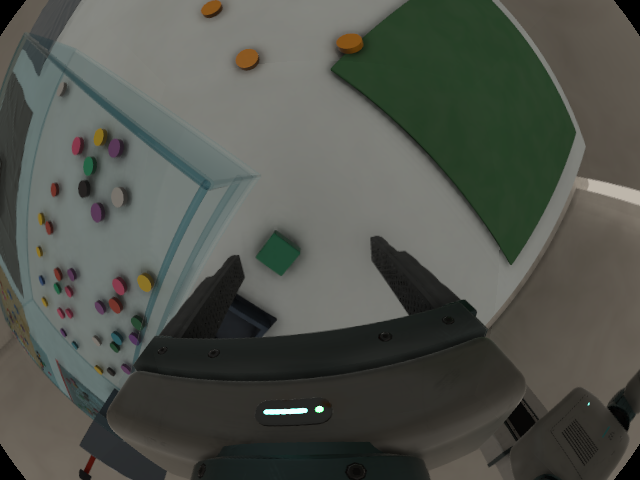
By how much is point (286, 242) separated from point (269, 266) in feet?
0.11

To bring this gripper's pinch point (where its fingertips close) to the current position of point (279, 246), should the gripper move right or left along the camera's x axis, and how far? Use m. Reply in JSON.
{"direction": "left", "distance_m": 0.029}

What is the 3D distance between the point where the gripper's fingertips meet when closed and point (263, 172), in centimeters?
10.0

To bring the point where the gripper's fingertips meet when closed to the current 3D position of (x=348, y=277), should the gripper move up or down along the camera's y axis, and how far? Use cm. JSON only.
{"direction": "down", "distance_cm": 2.8}

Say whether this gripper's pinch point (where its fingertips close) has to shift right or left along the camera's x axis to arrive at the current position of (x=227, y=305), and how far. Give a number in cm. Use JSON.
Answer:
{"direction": "left", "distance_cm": 5.6}

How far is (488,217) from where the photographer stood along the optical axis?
248 mm

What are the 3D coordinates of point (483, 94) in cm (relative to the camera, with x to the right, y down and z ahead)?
(21.0, -18.7, 19.8)

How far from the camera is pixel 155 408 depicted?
4.0 centimetres

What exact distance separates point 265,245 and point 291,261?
32 mm

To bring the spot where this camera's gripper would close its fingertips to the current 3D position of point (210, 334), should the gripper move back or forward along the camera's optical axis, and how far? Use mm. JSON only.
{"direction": "back", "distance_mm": 87}

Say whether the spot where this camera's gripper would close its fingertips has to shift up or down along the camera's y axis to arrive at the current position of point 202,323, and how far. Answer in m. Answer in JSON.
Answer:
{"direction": "down", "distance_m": 0.032}

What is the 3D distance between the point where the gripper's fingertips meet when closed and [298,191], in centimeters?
7.3

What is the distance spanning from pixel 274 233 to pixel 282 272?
44 mm

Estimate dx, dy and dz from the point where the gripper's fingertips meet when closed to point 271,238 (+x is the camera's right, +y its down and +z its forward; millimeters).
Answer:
(-37, -18, 25)

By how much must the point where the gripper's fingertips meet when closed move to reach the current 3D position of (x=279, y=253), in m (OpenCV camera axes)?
(-0.030, -0.002, 0.030)

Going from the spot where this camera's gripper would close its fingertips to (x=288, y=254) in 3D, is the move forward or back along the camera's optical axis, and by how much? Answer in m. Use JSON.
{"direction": "forward", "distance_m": 0.031}

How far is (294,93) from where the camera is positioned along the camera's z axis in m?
0.20

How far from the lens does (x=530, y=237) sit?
27.3cm

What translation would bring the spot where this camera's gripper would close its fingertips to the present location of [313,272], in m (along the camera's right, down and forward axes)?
(0.005, 0.021, 0.057)

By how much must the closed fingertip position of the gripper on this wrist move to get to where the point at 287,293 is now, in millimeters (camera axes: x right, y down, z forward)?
(-26, 48, 63)
